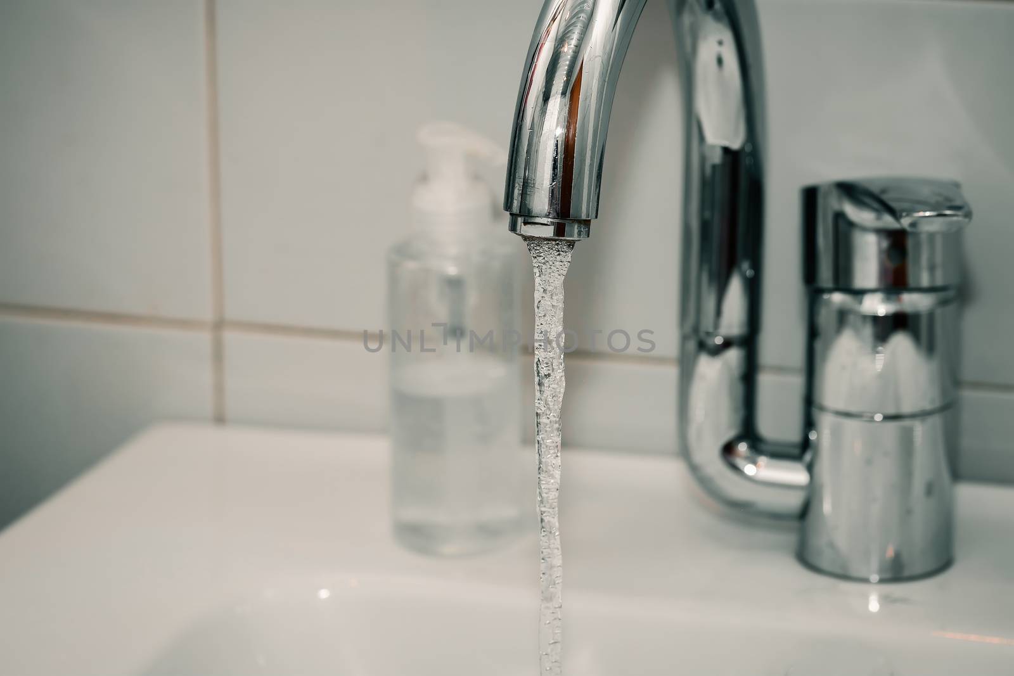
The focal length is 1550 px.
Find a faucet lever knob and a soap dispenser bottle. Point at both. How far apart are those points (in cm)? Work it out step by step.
Faucet lever knob: pixel (885, 234), depth ~ 49.0 cm
Soap dispenser bottle: pixel (454, 357), depth ~ 56.8 cm
Gap in the image plane ~ 14.4 cm
Depth gap = 56.8 - 49.0 = 7.8 cm
Straight-line distance = sqrt(gap in the image plane**2 + depth gap**2) = sqrt(14.4**2 + 7.8**2) = 16.4 cm
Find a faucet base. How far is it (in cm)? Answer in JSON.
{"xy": [879, 498], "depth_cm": 51.3}
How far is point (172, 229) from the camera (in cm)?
62.0
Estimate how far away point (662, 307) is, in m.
0.590
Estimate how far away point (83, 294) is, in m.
0.635
